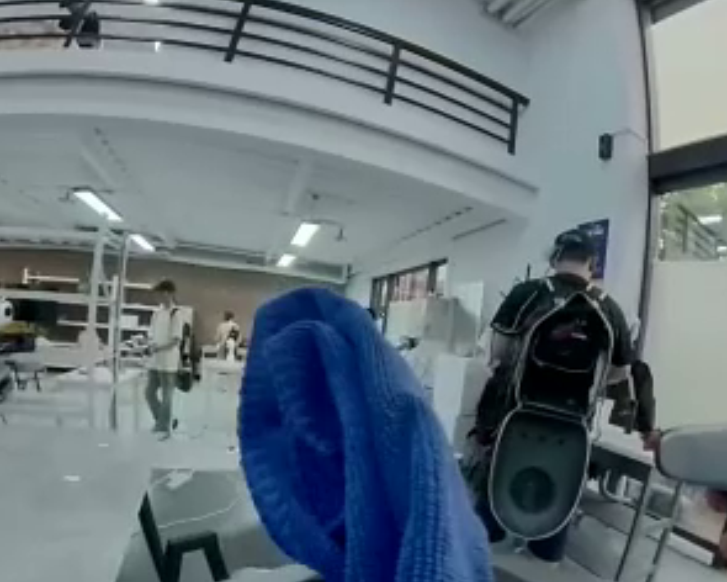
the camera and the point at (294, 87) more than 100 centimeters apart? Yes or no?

yes

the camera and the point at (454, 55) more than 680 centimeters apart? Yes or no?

no

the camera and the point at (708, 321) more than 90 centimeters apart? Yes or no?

yes

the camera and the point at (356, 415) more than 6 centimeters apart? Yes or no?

yes

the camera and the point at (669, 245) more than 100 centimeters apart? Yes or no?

yes

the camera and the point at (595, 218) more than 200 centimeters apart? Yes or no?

yes

